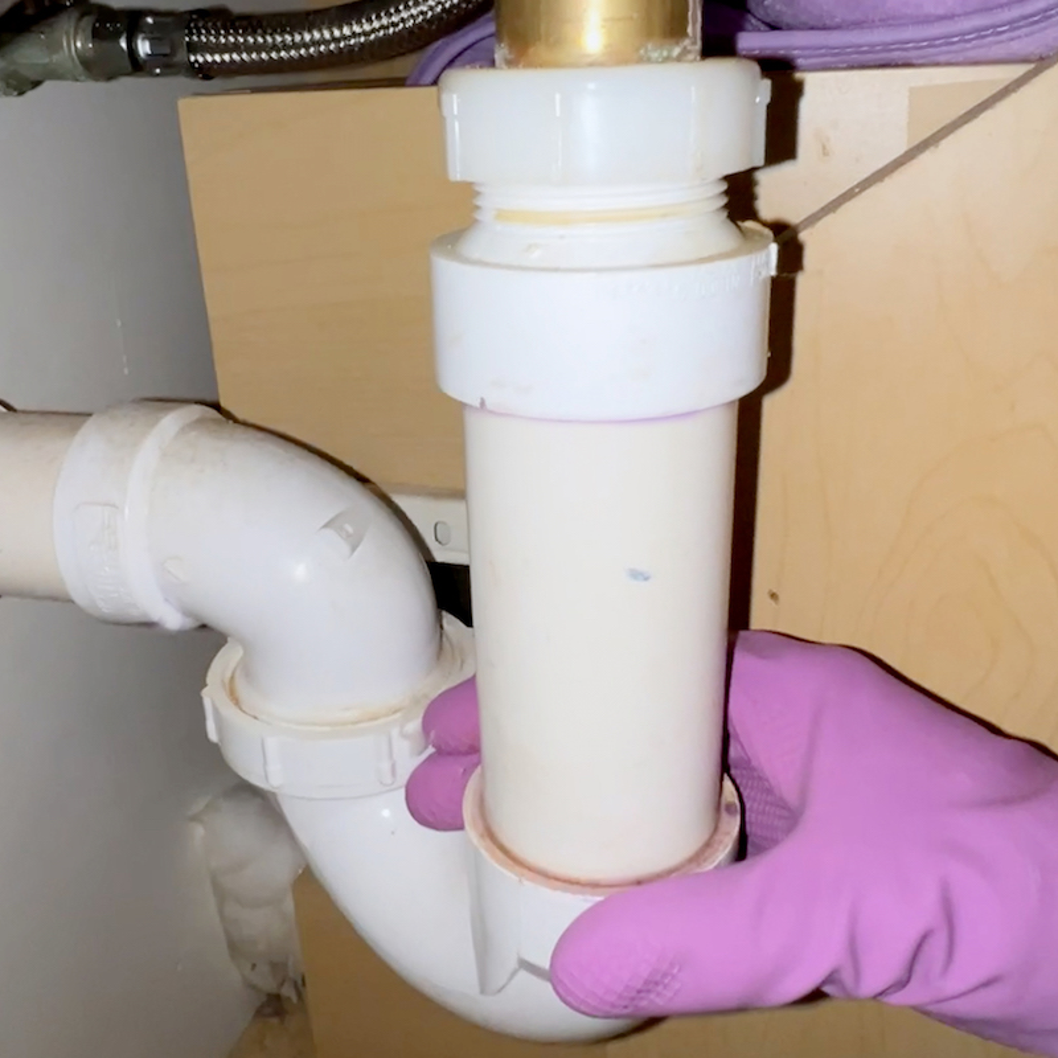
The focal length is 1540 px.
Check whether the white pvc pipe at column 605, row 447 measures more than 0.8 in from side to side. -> Yes.
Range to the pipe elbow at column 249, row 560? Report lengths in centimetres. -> 34.3
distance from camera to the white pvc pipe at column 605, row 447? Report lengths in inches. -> 11.1
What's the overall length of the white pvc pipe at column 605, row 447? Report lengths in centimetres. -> 14.9
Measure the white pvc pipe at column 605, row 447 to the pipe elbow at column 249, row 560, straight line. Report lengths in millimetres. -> 104
